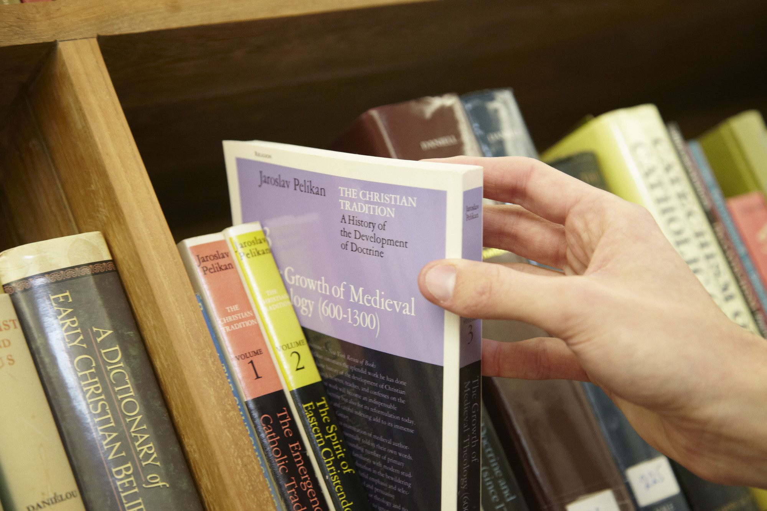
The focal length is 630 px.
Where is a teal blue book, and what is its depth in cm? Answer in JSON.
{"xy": [498, 123], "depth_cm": 42.3}
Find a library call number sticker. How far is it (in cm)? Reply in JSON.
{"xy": [652, 480], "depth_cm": 40.4}
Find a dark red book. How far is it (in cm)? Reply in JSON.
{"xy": [412, 130], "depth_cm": 38.4}
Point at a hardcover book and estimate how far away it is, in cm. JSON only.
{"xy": [658, 192], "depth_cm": 44.2}
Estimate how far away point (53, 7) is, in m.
0.31
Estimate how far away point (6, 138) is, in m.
0.38
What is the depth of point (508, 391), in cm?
37.5
